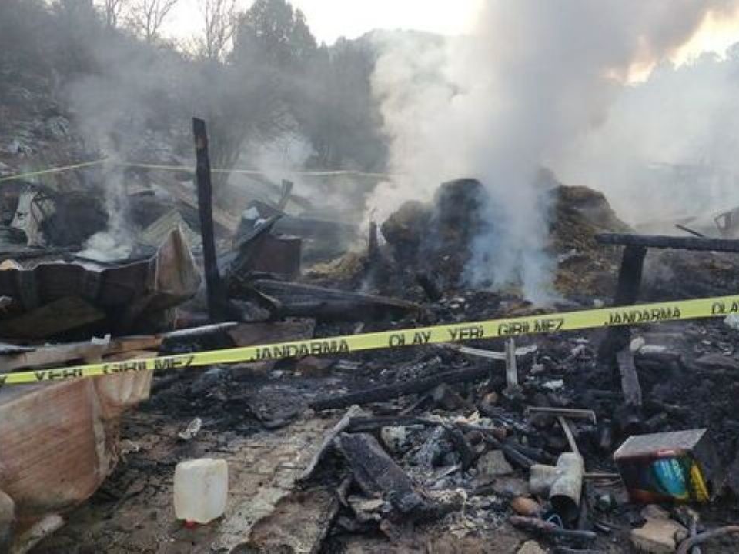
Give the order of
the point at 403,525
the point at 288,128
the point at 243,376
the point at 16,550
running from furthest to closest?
the point at 288,128 → the point at 243,376 → the point at 403,525 → the point at 16,550

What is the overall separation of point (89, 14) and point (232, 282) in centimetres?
2287

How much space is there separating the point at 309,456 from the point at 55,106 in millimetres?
21824

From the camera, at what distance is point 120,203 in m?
17.2

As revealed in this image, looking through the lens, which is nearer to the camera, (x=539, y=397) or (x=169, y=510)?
(x=169, y=510)

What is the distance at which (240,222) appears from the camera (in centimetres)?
1391

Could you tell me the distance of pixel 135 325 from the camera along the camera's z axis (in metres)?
4.85

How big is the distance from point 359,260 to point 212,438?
23.2 ft

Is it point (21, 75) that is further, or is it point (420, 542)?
point (21, 75)

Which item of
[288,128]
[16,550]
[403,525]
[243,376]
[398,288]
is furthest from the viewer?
[288,128]

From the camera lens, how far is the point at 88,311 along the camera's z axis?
4530 millimetres

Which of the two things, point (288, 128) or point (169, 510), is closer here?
point (169, 510)

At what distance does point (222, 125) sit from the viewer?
24614 millimetres

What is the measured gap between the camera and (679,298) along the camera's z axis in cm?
969

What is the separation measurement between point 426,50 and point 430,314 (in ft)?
43.7

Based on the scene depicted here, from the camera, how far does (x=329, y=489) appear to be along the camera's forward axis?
442cm

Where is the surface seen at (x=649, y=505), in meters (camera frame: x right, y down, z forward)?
(1.76, 1.44, 3.94)

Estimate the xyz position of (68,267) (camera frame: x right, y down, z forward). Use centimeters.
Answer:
(-203, -6, 434)

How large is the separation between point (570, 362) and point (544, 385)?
786 millimetres

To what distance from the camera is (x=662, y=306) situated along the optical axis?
12.0 ft

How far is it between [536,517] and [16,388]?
311 cm

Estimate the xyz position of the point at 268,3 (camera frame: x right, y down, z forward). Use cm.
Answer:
(-447, -1211, 2827)

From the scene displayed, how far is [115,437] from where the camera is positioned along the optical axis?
430cm
